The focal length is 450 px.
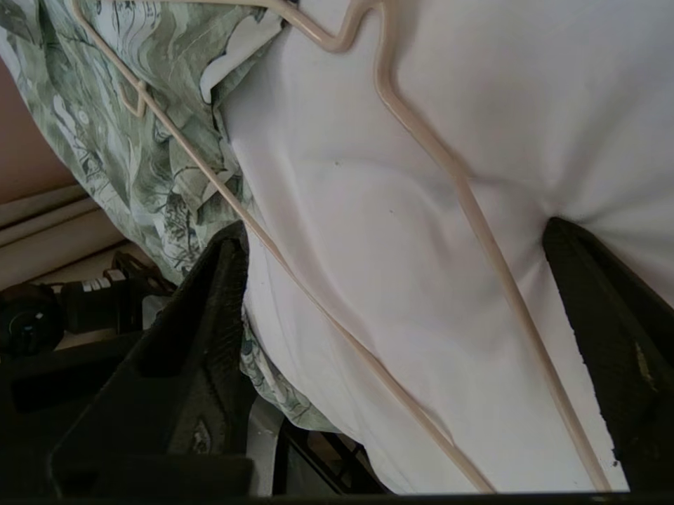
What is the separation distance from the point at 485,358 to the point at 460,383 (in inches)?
0.74

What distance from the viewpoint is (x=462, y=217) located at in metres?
0.111

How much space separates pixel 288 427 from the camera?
1.356 feet

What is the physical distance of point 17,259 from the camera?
1219mm

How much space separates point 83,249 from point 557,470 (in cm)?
138.7

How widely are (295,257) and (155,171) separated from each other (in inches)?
5.55

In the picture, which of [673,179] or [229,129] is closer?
[673,179]

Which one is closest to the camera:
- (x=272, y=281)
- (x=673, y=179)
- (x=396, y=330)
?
(x=673, y=179)

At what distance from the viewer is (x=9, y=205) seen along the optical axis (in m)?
1.218

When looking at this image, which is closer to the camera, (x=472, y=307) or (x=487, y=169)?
(x=487, y=169)

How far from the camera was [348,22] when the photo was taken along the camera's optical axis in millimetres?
105

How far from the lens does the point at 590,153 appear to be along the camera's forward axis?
7.8cm

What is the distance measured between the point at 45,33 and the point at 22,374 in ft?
1.020

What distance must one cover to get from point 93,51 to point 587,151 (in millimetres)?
310

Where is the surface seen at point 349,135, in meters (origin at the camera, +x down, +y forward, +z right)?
(-0.033, 0.127, 0.003)

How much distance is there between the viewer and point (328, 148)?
13.7 centimetres

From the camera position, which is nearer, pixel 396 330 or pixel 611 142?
pixel 611 142

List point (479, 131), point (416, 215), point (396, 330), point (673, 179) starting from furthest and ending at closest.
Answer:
point (396, 330)
point (416, 215)
point (479, 131)
point (673, 179)

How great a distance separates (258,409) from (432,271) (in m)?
0.359

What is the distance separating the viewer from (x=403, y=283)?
142 millimetres

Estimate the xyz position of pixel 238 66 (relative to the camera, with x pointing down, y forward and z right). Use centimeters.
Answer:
(-6.0, 14.7, -3.1)

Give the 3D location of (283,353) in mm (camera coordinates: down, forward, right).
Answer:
(64, 291, -34)

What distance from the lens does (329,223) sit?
157mm
